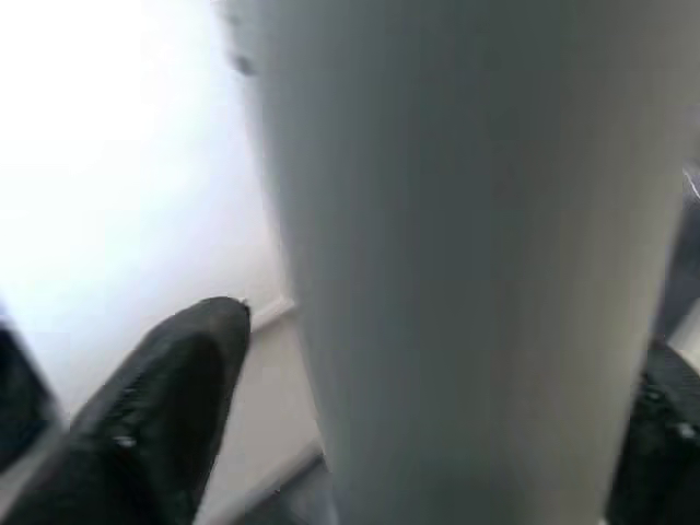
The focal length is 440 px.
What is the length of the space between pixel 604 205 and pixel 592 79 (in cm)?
1.2

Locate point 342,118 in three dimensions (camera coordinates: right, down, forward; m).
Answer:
(-0.001, -0.013, 0.039)

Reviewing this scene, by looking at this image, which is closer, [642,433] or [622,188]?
[622,188]

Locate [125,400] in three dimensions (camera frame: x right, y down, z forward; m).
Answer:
(-0.033, 0.020, 0.063)

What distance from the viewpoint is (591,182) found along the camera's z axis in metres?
0.040

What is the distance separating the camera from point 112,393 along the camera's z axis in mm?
65

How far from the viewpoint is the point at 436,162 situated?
0.039 metres

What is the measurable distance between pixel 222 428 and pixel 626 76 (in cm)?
7.2

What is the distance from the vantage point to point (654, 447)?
63 millimetres

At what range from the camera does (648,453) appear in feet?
0.208

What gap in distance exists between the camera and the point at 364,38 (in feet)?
0.115

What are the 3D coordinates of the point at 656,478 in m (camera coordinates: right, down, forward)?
(0.044, 0.031, 0.063)

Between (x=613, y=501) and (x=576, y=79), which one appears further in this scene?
(x=613, y=501)

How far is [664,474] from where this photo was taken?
2.47 inches

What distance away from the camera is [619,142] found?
40 millimetres

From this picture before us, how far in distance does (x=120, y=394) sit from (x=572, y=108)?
68 mm

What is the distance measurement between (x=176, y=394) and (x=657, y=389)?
0.071 m

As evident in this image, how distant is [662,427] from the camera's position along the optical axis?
0.062 m

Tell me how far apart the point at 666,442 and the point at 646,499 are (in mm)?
11

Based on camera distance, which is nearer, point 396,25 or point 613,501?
point 396,25

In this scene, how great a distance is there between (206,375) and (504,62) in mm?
61
